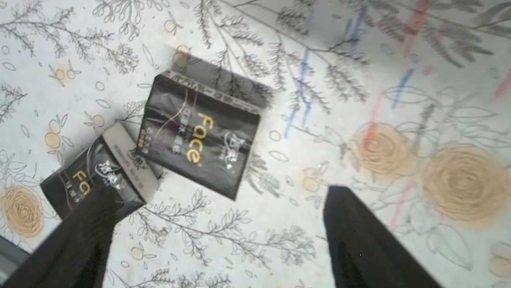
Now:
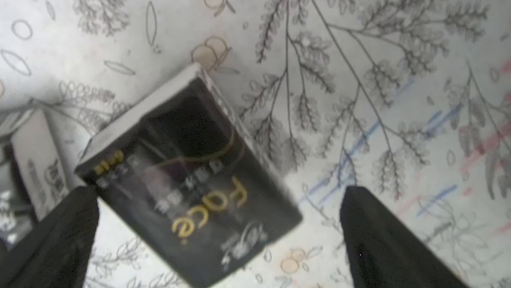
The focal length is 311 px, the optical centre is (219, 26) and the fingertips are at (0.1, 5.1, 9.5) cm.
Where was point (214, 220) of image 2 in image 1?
[205, 143]
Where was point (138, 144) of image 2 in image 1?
[146, 121]
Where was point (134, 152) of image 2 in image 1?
[147, 125]
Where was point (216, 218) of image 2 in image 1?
[206, 142]
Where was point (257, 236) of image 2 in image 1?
[237, 142]
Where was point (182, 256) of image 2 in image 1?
[205, 175]
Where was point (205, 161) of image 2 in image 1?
[181, 112]
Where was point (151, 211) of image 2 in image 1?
[172, 154]
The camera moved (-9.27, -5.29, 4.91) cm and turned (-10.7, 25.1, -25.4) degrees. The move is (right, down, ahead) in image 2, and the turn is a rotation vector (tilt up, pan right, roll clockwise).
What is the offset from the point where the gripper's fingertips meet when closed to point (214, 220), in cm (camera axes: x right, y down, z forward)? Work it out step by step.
In image 1: (205, 143)
Lens distortion: small
Corrected for the turn = (205, 143) rotated by (10.7, -25.1, 25.4) degrees = (21, 43)
Disparity in x = 21 - 214 = -193 px
Pixels from centre = 21 - 219 = -198 px
Depth = (focal length * move right - pixels from centre * move ahead) / disparity = (311 * (-9.27) - (-198) * 4.91) / (-193) = (-2882.97 - (-972.18)) / (-193) = -1910.79 / (-193) = 9.9 cm
Right of the camera ~ -0.1 cm
Down from the camera ~ 5.8 cm
Offset = (right, down, depth) - fingertips = (-0.1, 5.8, 9.9) - (0.1, 5.1, 9.5) = (-0.2, 0.7, 0.4) cm
Between the fingers? yes
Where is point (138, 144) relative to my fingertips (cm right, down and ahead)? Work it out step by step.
In image 1: (146, 121)
Lens distortion: small
Corrected for the turn = (146, 121) rotated by (10.7, -25.1, 25.4) degrees = (-49, -6)
Disparity in x = -49 - 138 = -187 px
Pixels from centre = -49 - 219 = -268 px
Depth = (focal length * move right - pixels from centre * move ahead) / disparity = (311 * (-9.27) - (-268) * 4.91) / (-187) = (-2882.97 - (-1315.88)) / (-187) = -1567.09 / (-187) = 8.4 cm
Right of the camera ~ -2.2 cm
Down from the camera ~ 3.0 cm
Offset = (right, down, depth) - fingertips = (-2.2, 3.0, 8.4) - (0.1, 5.1, 9.5) = (-2.3, -2.1, -1.1) cm
Between the fingers? no
